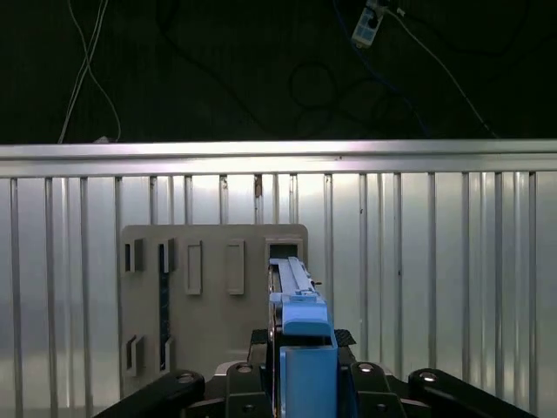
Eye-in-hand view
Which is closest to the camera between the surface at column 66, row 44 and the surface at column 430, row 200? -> the surface at column 430, row 200
